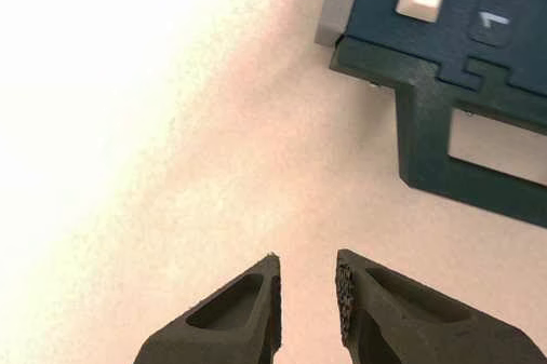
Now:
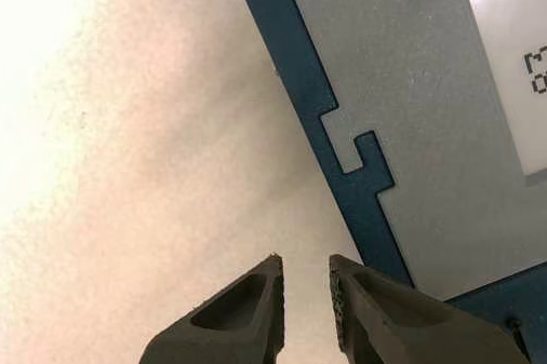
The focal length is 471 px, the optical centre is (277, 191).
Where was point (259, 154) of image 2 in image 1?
[315, 148]
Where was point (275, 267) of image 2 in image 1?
on the gripper
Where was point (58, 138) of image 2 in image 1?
[162, 137]
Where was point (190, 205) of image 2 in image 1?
[261, 189]
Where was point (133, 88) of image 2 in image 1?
[220, 98]
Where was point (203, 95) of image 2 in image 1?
[273, 102]
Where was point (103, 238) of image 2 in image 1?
[192, 215]
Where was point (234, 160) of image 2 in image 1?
[295, 152]
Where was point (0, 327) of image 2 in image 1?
[108, 289]
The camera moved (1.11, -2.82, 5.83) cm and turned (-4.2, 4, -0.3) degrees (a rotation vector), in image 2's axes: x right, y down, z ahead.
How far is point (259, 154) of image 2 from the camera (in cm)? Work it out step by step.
Match in image 1: (315, 148)
Lens distortion: small
With the camera's turn undone = (315, 148) rotated by (4.2, -4, 0.3) degrees = (283, 113)
Shift in y = 113 - 154 = -41 px
Pixels from centre = 113 - 191 = -78 px
Depth = (focal length * move down - pixels from centre * move ahead) / shift = (471 * (-2.82) - (-78) * 5.83) / (-41) = (-1328.22 - (-454.74)) / (-41) = -873.48 / (-41) = 21.3 cm
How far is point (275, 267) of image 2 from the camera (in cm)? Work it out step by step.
Match in image 1: it moves with the camera, so can't triangulate
Depth by eye ≈ 12.6 cm
